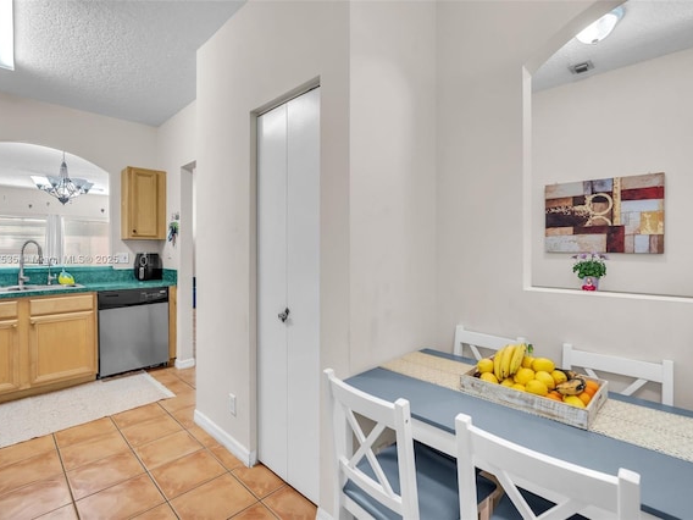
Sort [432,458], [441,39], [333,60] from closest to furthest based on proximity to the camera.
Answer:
[432,458], [333,60], [441,39]

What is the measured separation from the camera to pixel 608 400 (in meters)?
1.28

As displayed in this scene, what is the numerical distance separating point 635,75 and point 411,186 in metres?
2.27

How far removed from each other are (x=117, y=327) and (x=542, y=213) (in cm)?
423

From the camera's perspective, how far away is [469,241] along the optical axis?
6.19 feet

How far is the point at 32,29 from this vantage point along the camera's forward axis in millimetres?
2441

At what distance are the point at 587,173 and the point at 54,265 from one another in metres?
5.22

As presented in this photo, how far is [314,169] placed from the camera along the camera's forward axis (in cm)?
177

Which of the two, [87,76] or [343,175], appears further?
[87,76]

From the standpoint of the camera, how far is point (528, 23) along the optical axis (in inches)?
64.5

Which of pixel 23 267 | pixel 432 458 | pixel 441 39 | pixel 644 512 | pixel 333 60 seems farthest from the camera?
pixel 23 267

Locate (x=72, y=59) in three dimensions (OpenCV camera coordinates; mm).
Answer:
(-2155, -1580, 2787)

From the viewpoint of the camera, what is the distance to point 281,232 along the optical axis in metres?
1.97

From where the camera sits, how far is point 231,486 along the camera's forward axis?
6.48 feet

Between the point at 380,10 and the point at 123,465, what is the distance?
291 cm

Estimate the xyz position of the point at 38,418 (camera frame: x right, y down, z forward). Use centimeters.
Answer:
(-240, 123, 277)

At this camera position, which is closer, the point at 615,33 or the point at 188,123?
the point at 615,33

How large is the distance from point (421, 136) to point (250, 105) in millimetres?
1029

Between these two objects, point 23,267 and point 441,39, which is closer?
point 441,39

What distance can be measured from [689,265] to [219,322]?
10.9 ft

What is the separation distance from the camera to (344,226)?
1.55 metres

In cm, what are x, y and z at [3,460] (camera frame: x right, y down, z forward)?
(-214, 125, 221)

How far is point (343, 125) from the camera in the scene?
5.06ft
